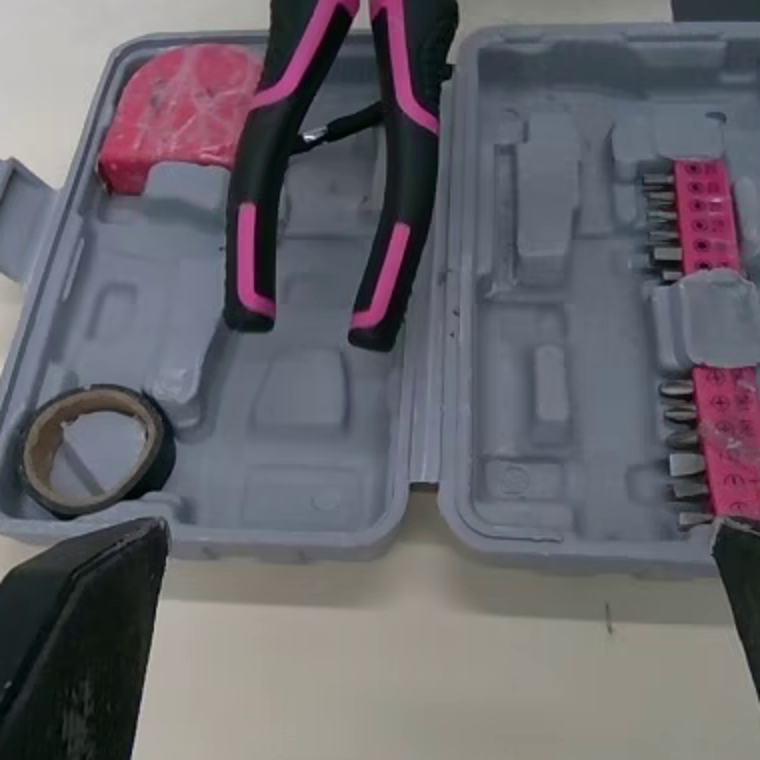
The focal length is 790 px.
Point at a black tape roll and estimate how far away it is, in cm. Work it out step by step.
Position in the image: (45, 435)
Edge pixels: (21, 475), (167, 421)
Span in the image = √((167 - 21)² + (475 - 421)²) = 156 px
Actual span ≈ 4.3 cm
Distance from the camera = focal length × actual span / span in the image = 790 × 4.3 / 156 = 21.8 cm
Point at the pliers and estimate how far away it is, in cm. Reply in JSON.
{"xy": [313, 15], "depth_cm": 20.2}
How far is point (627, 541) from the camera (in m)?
0.206
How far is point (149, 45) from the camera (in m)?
0.294
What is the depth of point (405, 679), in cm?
20.1
